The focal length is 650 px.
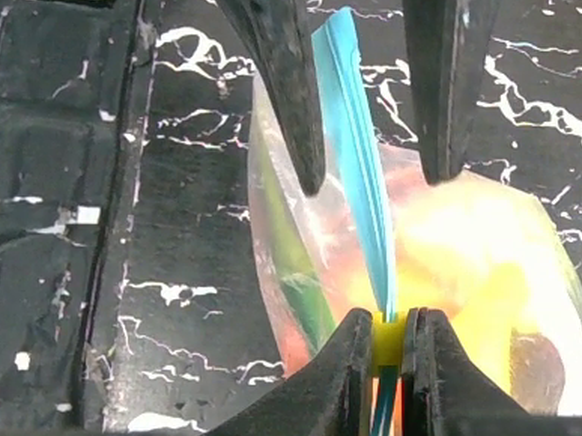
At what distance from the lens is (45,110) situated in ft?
1.200

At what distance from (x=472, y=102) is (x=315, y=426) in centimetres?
7.7

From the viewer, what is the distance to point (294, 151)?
0.129 meters

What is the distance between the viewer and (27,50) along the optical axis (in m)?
0.373

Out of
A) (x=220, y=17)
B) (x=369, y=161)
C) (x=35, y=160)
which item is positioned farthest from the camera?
(x=220, y=17)

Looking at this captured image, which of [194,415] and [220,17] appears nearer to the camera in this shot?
[194,415]

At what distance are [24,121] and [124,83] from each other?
5.1 cm

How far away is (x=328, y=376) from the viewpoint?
10.0 cm

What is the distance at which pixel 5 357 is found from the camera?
334 millimetres

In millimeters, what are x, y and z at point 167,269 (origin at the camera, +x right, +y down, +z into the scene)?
(-60, 27, 347)

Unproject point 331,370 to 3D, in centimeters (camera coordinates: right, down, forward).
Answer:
(0.7, 2.4, 10.2)

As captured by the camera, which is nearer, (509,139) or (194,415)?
(194,415)

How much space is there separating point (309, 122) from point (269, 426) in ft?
0.200

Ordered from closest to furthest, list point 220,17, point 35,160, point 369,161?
1. point 369,161
2. point 35,160
3. point 220,17

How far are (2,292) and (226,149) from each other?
0.126 metres

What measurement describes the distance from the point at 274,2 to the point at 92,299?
0.861 feet

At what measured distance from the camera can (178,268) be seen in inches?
13.70

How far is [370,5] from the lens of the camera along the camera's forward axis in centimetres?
39.4

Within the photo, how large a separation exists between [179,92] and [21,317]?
137 millimetres

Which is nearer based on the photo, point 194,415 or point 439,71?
point 439,71

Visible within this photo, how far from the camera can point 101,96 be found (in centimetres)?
37.0

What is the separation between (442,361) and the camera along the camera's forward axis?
102 mm

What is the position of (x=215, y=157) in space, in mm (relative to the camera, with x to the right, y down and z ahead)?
(-37, -32, 364)
